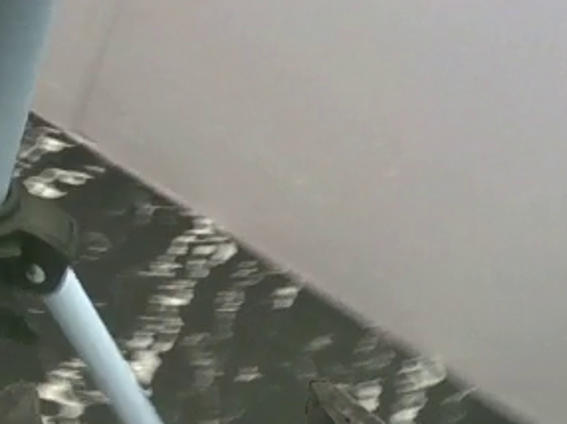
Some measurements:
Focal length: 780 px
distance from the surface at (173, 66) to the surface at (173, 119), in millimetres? 46 mm.
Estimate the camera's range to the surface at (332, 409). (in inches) 5.0 in.
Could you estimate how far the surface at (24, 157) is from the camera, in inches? 25.2 in.
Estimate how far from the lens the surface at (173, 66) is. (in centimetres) 63.5 cm.
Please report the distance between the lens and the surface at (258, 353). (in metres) 0.598 m.
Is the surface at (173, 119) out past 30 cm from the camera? Yes.
